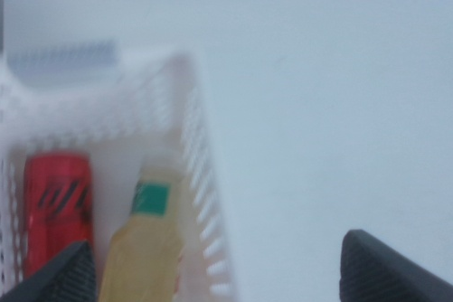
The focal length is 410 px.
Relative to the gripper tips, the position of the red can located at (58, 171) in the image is higher.
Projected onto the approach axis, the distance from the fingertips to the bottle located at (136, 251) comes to 17cm.
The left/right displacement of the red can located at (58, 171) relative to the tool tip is 13cm left.
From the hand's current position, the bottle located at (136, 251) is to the left.
